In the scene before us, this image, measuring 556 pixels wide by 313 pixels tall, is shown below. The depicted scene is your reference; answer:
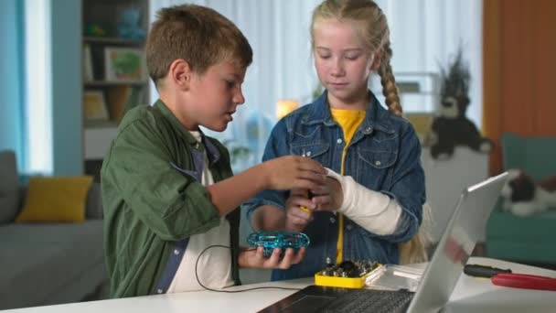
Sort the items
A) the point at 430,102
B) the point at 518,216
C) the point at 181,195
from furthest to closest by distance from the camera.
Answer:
1. the point at 430,102
2. the point at 518,216
3. the point at 181,195

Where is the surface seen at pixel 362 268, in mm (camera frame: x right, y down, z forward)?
(153, 202, 1505)

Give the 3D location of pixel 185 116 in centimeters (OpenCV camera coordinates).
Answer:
(-17, -7, 154)

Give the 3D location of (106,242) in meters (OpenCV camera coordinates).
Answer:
(-0.31, 0.16, 1.50)

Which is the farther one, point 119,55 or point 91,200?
point 119,55

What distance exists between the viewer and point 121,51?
585cm

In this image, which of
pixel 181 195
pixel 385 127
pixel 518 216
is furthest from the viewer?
pixel 518 216

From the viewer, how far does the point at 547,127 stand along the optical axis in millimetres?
5773

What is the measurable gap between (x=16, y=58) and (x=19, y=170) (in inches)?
29.6

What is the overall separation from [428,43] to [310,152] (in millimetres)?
4247

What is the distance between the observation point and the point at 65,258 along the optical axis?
3996 mm

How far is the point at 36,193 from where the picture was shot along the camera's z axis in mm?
4883

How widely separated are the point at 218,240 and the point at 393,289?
0.33 meters

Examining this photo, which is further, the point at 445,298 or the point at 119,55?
the point at 119,55

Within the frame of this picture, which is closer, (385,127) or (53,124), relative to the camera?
(385,127)

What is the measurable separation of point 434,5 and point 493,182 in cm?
479

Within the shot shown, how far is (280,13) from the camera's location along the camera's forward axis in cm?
611

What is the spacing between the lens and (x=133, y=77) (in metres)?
5.96

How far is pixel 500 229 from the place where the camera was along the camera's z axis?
4.93 meters

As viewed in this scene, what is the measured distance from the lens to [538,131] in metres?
5.78

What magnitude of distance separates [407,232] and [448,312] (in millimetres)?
380

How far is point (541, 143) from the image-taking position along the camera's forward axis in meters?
5.48

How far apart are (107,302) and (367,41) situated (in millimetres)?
760
